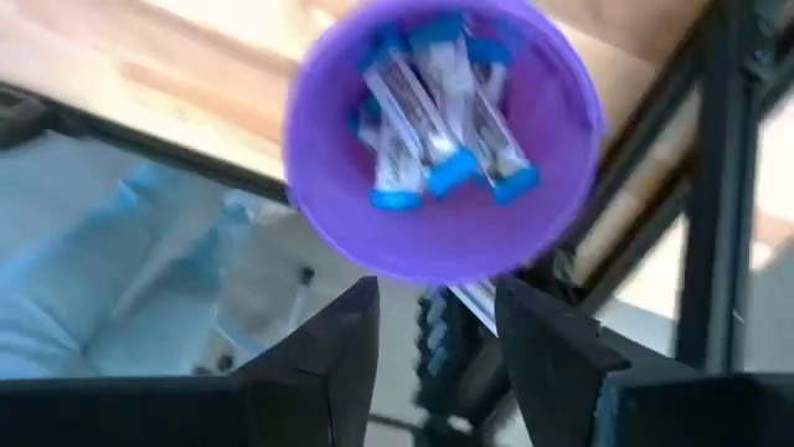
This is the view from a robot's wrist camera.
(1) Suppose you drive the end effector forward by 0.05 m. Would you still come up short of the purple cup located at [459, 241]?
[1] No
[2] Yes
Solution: 2
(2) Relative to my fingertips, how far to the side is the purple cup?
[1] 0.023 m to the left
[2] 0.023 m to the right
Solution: 2
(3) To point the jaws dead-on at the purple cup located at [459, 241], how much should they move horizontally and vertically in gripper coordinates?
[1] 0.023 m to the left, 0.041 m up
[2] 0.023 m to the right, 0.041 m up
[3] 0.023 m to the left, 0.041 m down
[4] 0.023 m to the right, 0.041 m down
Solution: 4
